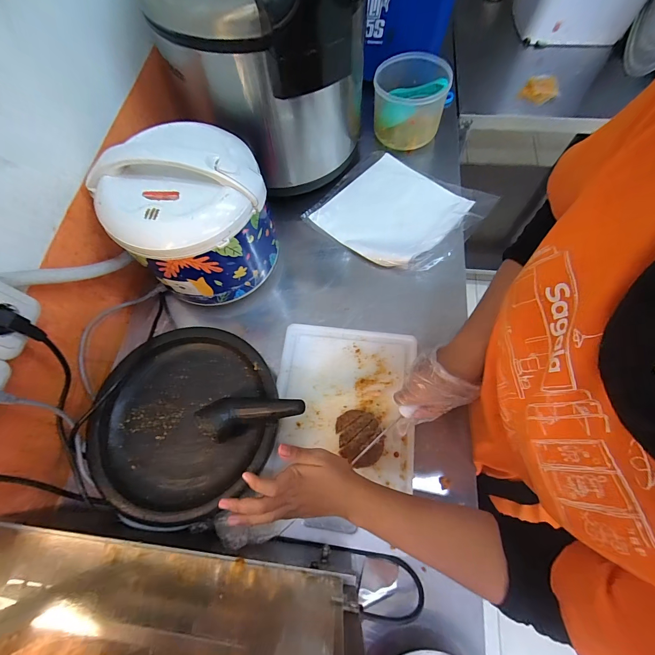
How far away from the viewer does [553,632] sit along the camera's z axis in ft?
0.965

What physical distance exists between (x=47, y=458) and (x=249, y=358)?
1.100 ft

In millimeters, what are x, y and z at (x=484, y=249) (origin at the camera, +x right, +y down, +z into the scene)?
(831, -416, 1692)

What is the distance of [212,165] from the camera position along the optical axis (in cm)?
45.0

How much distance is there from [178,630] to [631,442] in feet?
1.306

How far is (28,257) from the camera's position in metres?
0.434

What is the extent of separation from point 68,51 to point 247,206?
353 mm

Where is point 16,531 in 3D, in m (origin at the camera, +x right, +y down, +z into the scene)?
(-0.380, 0.248, 0.389)

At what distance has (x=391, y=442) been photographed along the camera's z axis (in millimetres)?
520

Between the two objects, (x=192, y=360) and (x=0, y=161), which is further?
(x=192, y=360)

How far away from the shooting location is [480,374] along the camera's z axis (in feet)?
1.359

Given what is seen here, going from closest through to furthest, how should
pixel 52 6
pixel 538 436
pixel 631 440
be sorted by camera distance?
pixel 631 440, pixel 538 436, pixel 52 6

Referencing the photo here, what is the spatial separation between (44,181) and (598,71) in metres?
1.278

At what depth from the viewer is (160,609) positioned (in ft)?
1.010

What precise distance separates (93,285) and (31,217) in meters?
0.128

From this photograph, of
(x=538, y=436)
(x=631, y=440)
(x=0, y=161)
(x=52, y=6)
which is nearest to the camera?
(x=631, y=440)

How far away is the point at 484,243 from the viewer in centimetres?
165.4

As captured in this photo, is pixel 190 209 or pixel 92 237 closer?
pixel 190 209

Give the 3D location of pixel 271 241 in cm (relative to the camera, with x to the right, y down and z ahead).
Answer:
(-10.7, -16.3, 60.6)

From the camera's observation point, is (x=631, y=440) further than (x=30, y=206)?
No

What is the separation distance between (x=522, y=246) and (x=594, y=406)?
236 millimetres

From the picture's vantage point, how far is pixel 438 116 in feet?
2.384

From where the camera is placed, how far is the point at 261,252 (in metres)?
0.581
